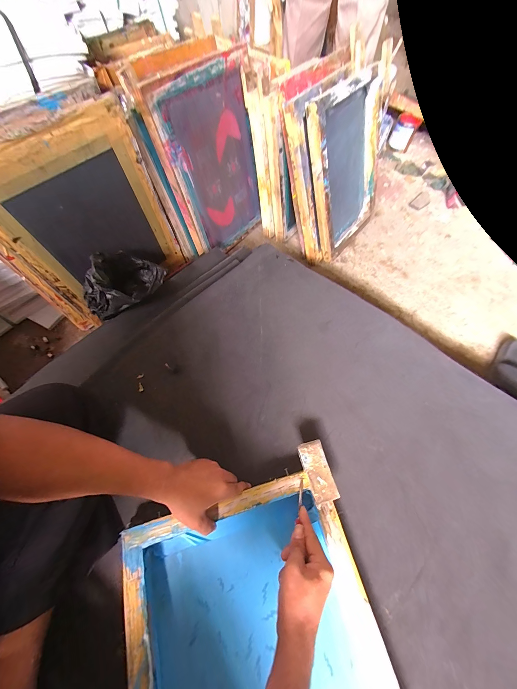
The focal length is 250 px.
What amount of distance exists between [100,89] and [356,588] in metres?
1.040

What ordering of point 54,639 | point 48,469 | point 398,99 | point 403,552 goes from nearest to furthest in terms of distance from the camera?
point 48,469, point 54,639, point 403,552, point 398,99

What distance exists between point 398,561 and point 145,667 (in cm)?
41.7

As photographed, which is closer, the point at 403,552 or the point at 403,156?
the point at 403,552

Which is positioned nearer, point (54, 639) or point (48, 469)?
point (48, 469)

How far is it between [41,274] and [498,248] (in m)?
1.494

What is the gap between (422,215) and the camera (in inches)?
40.68

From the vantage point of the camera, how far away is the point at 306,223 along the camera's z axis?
803 mm

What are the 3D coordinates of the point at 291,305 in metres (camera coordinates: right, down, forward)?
(0.089, -0.106, 0.671)

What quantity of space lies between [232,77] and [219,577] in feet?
3.595

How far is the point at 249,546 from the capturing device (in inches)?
17.18

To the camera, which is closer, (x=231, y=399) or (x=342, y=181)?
(x=231, y=399)

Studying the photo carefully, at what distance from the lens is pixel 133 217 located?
24.57 inches

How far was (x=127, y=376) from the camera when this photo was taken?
543mm

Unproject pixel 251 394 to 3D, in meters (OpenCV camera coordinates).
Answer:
(-0.015, 0.111, 0.557)

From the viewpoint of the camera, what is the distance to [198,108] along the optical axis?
24.36 inches

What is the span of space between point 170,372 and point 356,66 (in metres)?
0.965

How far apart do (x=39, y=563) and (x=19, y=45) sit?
0.800 meters

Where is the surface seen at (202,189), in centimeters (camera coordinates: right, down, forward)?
(-16.6, -45.6, 73.5)

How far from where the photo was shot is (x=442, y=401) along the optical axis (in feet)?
1.875

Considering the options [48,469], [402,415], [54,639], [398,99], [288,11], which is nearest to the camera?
[48,469]

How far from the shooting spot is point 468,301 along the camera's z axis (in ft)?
2.885

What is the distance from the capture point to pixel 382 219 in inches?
40.27
